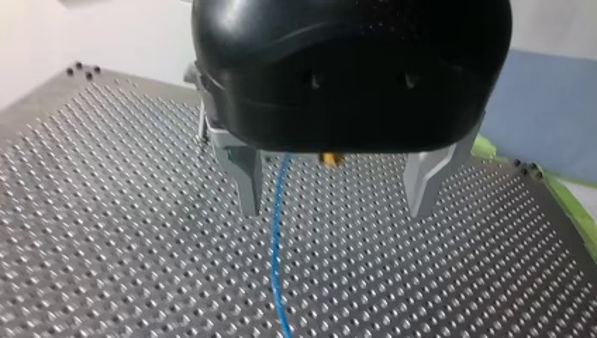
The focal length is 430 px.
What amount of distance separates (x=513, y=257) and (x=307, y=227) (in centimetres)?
26.6

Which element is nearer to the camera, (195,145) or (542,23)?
(195,145)

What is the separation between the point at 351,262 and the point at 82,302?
0.859ft

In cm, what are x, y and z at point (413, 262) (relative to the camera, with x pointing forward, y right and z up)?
(48.7, 12.6, -9.6)

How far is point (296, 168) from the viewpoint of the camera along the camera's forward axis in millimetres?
600

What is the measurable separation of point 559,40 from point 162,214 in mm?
694

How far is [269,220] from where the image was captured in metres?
0.49

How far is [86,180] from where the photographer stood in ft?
1.57

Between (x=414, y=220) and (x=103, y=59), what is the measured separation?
2.006ft

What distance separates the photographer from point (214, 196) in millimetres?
508

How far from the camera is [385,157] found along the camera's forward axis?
26.99 inches

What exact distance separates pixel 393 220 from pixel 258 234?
18.3 cm

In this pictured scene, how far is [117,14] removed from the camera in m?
0.73

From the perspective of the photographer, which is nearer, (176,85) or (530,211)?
(530,211)

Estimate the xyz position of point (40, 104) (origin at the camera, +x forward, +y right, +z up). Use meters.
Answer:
(0.591, -0.360, 0.101)

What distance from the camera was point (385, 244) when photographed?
505 millimetres

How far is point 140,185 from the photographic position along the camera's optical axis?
1.620 ft

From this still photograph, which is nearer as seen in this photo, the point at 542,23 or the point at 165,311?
the point at 165,311

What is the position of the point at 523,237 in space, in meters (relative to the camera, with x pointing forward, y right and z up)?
(0.582, 0.299, -0.080)

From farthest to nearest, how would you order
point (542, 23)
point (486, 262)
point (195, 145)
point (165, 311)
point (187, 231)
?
point (542, 23) > point (195, 145) > point (486, 262) > point (187, 231) > point (165, 311)

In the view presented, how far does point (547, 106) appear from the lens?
78.4 cm

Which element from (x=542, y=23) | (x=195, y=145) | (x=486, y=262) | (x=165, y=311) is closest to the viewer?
(x=165, y=311)

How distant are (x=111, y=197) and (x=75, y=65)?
1.185 feet
